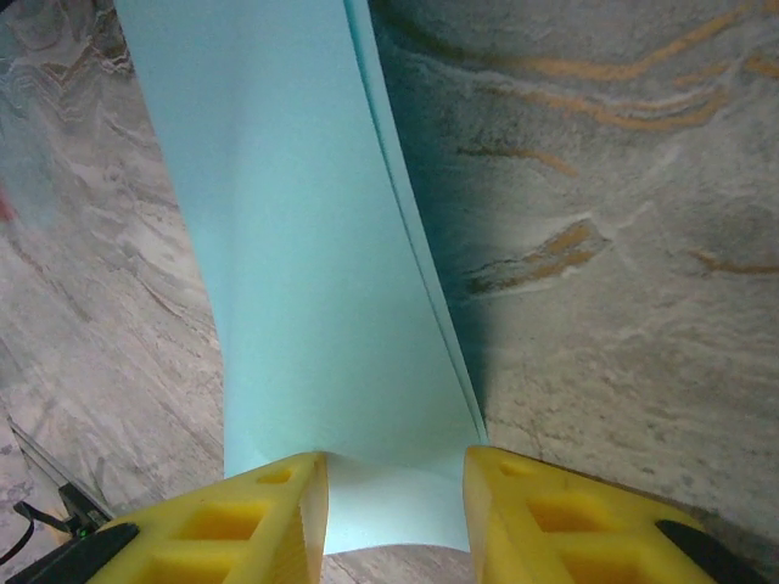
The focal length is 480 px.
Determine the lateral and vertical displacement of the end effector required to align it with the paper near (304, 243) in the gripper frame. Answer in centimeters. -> It's 1.9cm left and 3.9cm up.
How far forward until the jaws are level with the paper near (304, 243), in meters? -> 0.023m more.
